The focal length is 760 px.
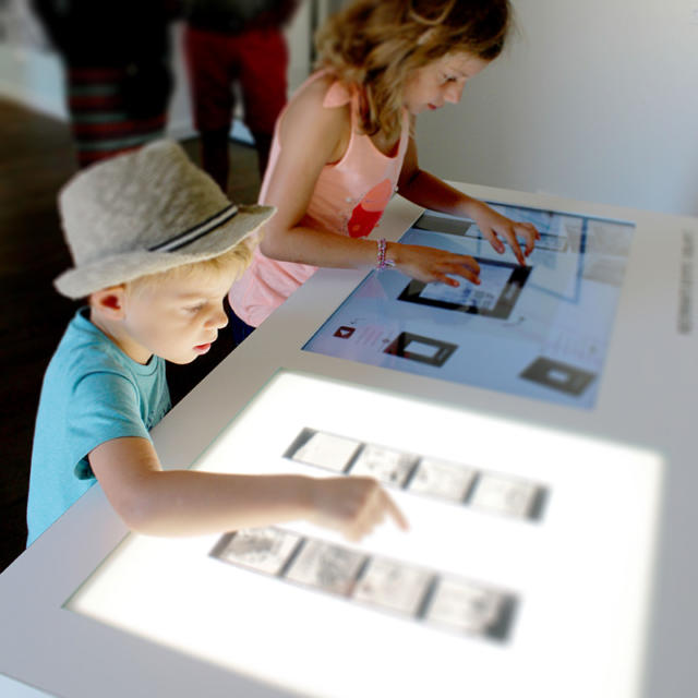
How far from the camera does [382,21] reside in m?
0.76

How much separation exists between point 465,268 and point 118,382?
0.56 m

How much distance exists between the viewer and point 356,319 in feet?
3.44

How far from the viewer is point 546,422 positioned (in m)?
0.85

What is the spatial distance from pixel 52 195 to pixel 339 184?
465 mm

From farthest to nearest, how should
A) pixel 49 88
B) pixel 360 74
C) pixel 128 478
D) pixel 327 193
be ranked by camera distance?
pixel 327 193 > pixel 360 74 > pixel 128 478 > pixel 49 88

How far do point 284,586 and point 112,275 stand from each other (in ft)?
1.00

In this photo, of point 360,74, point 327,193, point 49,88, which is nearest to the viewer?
point 49,88

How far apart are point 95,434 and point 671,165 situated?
878mm

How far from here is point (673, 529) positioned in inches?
28.0

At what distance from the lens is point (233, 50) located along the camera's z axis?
693 millimetres

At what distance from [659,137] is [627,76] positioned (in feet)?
0.34

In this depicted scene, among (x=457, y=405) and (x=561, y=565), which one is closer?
(x=561, y=565)

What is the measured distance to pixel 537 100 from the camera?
3.48 feet

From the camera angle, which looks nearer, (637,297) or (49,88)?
(49,88)

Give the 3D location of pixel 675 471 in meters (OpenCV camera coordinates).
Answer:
(0.34, 0.13, 0.79)

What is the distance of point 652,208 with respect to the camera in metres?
1.18

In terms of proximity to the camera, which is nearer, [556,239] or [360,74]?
[360,74]

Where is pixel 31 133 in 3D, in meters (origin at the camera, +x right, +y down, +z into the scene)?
(-0.26, -0.18, 0.63)

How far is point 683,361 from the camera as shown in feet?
3.23

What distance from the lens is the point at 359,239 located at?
3.80 feet

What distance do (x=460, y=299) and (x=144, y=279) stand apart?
516 mm

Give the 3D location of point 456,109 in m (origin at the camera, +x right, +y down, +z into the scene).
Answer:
(0.15, -0.33, 1.04)
